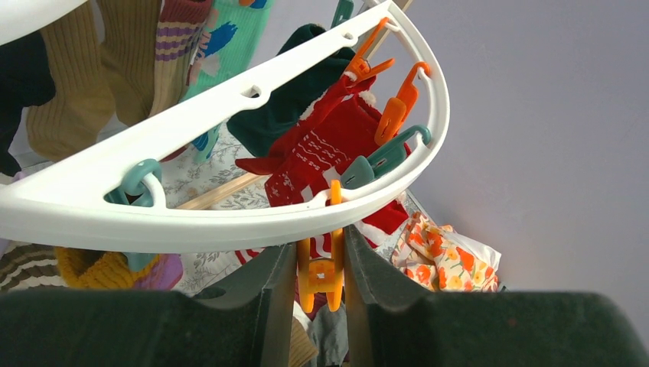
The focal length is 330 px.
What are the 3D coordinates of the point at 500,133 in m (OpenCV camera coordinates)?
(0.374, -0.115, 0.703)

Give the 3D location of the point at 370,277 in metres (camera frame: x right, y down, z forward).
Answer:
(0.011, 0.023, 0.084)

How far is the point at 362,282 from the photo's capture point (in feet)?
0.269

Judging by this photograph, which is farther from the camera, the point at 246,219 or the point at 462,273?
the point at 462,273

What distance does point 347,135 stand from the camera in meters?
0.211

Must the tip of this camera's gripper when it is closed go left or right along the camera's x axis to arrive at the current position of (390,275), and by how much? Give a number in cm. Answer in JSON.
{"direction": "right", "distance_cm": 1.9}

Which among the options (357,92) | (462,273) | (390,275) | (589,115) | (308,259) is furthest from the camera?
(462,273)

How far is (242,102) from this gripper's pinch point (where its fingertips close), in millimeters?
64

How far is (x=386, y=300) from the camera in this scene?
0.219ft

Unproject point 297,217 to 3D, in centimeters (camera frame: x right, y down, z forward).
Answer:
(-1.0, 1.0, 10.9)

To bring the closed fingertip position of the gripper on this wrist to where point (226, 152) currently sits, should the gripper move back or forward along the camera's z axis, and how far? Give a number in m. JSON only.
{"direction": "forward", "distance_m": 0.506}

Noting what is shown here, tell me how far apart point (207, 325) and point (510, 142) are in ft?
2.549

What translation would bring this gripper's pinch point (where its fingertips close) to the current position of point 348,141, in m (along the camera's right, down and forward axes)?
(0.017, -0.048, 0.063)

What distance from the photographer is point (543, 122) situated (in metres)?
0.640

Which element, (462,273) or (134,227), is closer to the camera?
(134,227)

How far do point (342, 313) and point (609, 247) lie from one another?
1.860 feet

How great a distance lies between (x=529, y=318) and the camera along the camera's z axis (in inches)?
1.26

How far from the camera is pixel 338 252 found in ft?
0.422

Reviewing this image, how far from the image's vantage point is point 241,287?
0.248ft

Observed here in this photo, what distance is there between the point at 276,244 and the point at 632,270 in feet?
2.735

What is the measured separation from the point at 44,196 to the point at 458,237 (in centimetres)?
79.8

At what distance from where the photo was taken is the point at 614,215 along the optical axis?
627 millimetres

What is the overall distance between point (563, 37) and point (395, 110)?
22.41 inches

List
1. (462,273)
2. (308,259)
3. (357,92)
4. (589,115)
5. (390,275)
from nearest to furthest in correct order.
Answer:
(390,275) → (308,259) → (357,92) → (589,115) → (462,273)

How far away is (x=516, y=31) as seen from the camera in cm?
60.8

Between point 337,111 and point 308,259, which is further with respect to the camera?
point 337,111

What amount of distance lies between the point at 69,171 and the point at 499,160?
2.570 feet
